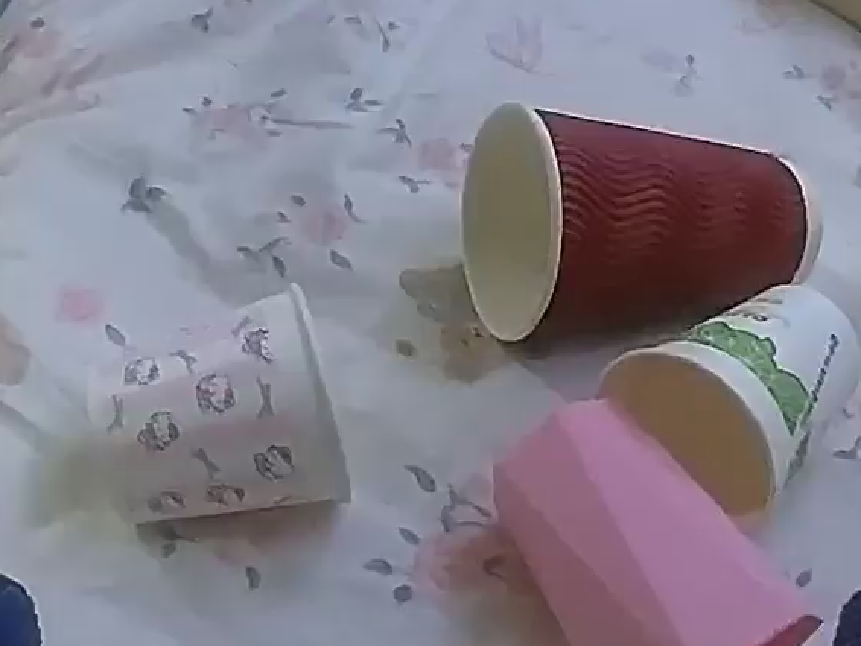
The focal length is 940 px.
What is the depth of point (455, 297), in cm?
37.1
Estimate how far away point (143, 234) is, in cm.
36.7
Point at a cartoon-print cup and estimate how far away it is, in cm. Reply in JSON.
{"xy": [204, 427], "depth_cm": 26.2}
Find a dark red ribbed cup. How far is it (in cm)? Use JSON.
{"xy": [594, 228], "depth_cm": 31.1}
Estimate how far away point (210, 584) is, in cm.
27.8
